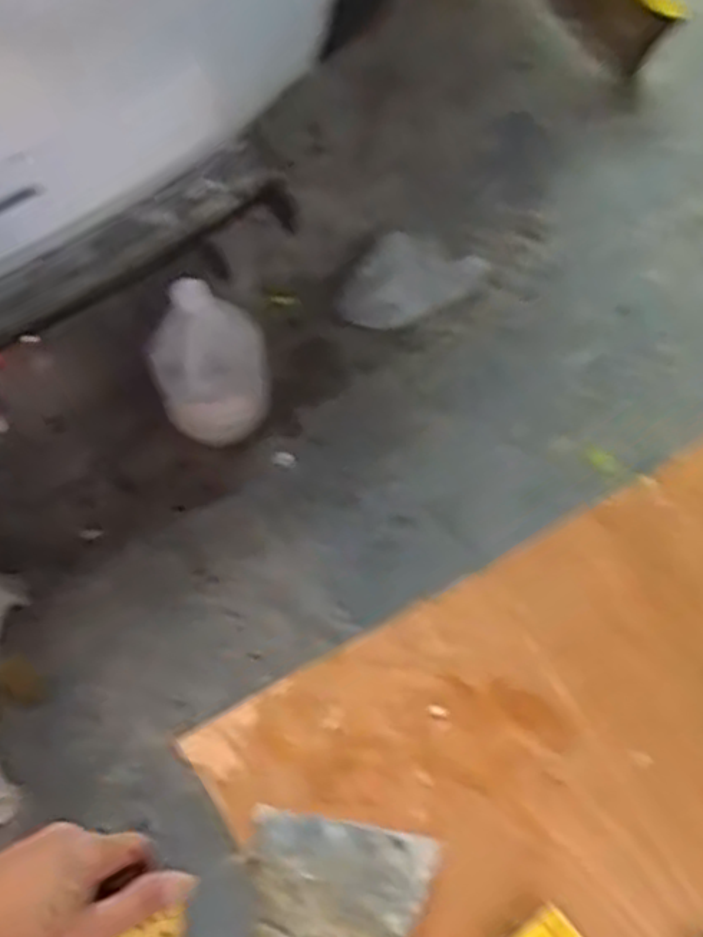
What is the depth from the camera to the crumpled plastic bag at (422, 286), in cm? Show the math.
Opposite edges: (344, 280), (487, 280)
Physical size across the view ≈ 22.9 cm
Size in pixels = 487 - 344 = 143 px
Focal length ≈ 960 px
Depth = focal length × physical size / size in pixels = 960 × 22.9 / 143 = 153.7 cm
